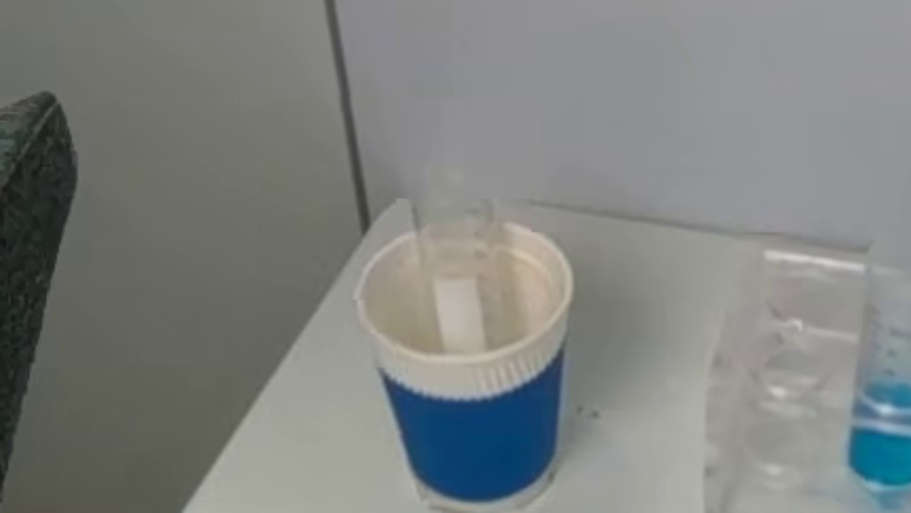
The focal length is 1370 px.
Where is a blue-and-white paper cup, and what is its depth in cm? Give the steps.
Location: (471, 400)
Edges: (378, 365), (561, 365)
Apparent size = 561 - 378 = 183 px
True size ≈ 6.8 cm
Distance = focal length * true size / apparent size = 1370 * 6.8 / 183 = 50.9 cm
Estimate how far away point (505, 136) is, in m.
0.686
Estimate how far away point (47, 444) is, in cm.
105.0
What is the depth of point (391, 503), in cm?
56.7
